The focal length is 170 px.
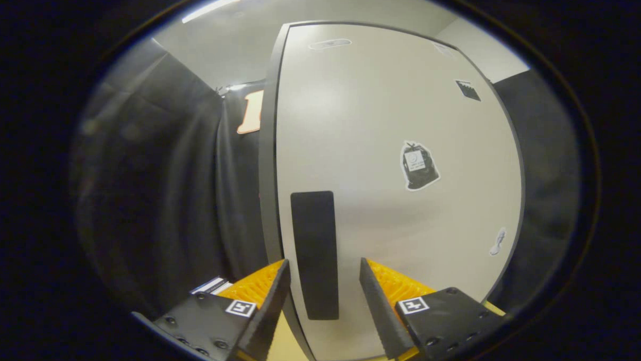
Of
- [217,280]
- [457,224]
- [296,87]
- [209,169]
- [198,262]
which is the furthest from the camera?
[209,169]

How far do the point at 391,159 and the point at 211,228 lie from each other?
2.616 ft

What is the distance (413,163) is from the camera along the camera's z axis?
152mm

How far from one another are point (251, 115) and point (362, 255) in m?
0.868

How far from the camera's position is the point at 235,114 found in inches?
31.11

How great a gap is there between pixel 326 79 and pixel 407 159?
136mm

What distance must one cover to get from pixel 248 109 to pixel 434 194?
91.9cm

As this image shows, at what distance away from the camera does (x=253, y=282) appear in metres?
0.087

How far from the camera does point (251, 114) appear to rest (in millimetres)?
771

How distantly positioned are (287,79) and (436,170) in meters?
0.203

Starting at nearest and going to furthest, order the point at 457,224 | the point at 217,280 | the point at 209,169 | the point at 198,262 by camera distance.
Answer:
the point at 457,224, the point at 217,280, the point at 198,262, the point at 209,169

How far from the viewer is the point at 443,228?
0.452 ft

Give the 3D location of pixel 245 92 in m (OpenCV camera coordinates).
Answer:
(-0.443, -0.603, 0.831)

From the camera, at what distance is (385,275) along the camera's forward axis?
0.099 meters

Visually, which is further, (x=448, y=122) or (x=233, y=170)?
(x=233, y=170)

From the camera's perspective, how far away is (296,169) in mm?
159

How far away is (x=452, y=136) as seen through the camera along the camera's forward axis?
14.3 cm

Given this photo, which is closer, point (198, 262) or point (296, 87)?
point (296, 87)

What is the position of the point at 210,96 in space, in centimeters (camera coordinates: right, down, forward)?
(-60.5, -54.1, 70.2)

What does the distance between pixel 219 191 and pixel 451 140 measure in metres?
0.835

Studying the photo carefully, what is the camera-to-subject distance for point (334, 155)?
6.28 inches

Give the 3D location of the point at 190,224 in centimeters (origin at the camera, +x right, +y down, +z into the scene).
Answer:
(-55.2, 20.0, 56.1)

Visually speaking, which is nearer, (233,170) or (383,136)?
(383,136)
